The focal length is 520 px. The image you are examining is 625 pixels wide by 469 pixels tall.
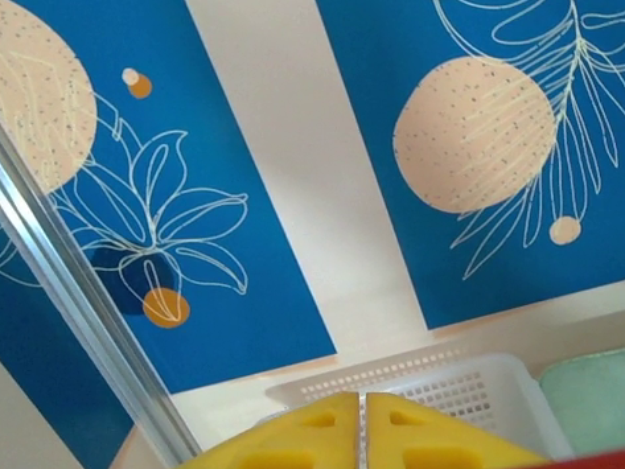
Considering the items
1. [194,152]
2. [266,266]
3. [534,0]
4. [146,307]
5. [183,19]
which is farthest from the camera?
[146,307]

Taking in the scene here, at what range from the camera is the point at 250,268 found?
2.127 ft

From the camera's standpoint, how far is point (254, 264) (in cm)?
64.6

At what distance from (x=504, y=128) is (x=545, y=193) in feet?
0.299

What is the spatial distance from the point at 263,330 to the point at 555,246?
379 millimetres

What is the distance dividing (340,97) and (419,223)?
0.560 feet

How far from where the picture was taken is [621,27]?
1.572 feet

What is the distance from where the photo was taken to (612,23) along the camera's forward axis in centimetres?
47.9

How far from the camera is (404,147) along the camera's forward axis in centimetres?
55.9

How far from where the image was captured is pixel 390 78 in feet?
1.738

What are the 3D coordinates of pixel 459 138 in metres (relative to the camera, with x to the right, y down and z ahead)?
(0.158, -0.104, 0.547)

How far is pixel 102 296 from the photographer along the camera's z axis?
681mm

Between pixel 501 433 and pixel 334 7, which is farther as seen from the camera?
pixel 501 433

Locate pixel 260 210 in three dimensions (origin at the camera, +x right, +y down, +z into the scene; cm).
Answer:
(-5.9, -2.8, 61.2)

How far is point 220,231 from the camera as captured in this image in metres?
0.631

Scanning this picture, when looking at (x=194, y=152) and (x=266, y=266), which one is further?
(x=266, y=266)

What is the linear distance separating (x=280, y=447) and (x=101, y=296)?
2.175 ft

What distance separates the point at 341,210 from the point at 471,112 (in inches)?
7.07

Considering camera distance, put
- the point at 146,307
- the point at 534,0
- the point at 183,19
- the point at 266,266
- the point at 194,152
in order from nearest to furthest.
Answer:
1. the point at 534,0
2. the point at 183,19
3. the point at 194,152
4. the point at 266,266
5. the point at 146,307

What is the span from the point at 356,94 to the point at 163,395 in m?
0.495

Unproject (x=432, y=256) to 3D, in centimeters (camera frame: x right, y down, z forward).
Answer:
(14.4, 2.7, 61.2)

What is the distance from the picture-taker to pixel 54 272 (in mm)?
638

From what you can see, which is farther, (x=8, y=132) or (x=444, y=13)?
(x=8, y=132)
